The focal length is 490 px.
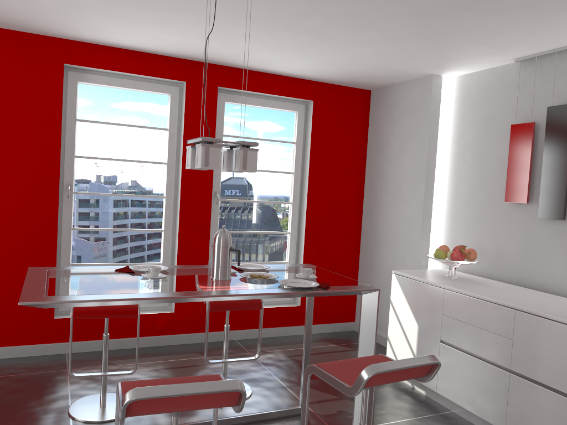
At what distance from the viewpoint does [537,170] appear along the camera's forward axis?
3.64 metres

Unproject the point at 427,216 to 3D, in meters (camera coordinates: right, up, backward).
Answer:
(1.31, -0.03, -4.47)

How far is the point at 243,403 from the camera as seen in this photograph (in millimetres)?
1663

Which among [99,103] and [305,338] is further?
[99,103]

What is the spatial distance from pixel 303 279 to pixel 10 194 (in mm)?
2635

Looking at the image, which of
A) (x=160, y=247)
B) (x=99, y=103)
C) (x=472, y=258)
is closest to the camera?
(x=472, y=258)

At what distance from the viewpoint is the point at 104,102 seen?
4.25 m

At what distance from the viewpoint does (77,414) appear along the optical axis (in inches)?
121

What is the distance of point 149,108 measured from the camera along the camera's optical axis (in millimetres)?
4412

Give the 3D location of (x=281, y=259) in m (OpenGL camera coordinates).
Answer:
(-0.03, -0.49, -5.07)

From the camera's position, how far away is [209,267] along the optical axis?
2.95 meters

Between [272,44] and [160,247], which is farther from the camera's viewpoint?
[160,247]

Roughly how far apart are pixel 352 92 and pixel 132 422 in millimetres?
3714

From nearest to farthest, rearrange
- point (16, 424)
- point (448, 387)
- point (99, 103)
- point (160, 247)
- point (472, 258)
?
point (16, 424)
point (448, 387)
point (472, 258)
point (99, 103)
point (160, 247)

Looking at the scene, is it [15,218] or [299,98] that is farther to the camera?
[299,98]

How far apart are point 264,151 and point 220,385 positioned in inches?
138

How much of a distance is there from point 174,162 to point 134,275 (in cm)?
212

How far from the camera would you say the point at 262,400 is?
3.45m

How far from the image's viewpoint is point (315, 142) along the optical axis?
5005 millimetres

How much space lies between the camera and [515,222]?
3.80 m

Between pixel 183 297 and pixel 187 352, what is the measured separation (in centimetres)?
237

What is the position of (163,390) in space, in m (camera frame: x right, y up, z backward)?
(-0.38, -0.56, -1.54)

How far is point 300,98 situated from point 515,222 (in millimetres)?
2306
